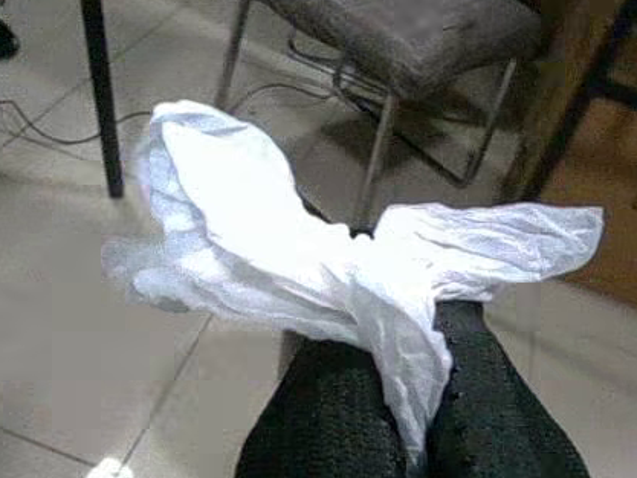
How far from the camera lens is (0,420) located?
0.874 meters

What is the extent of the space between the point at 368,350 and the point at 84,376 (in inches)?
37.52

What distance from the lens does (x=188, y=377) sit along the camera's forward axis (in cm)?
95.4

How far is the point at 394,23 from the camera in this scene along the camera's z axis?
94.7 cm

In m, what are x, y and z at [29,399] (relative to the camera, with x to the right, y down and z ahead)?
(-0.410, 0.228, 0.898)

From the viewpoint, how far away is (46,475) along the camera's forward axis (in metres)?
0.837

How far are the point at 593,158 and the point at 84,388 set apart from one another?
2.868ft

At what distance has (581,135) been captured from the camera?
39.06 inches

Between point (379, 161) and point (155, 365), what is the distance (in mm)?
483

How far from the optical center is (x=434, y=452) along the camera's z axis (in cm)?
5.9

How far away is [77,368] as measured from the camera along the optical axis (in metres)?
0.938

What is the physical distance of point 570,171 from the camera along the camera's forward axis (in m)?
1.042

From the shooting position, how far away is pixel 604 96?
0.814 meters

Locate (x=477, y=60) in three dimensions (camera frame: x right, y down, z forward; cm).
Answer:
(26.1, -29.3, 101.2)

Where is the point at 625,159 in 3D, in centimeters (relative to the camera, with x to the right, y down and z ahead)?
(49.9, -12.9, 98.9)
